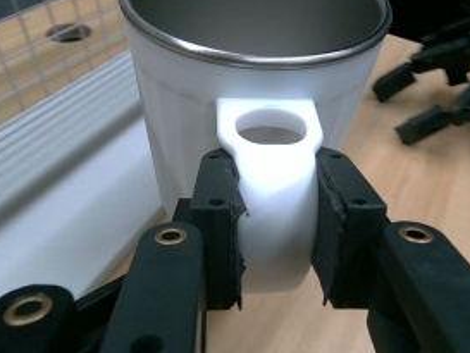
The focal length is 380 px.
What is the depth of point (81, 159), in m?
0.27
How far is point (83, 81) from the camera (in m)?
0.33
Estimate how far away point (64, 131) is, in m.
0.29
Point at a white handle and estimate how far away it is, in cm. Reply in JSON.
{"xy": [269, 131], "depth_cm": 11.5}
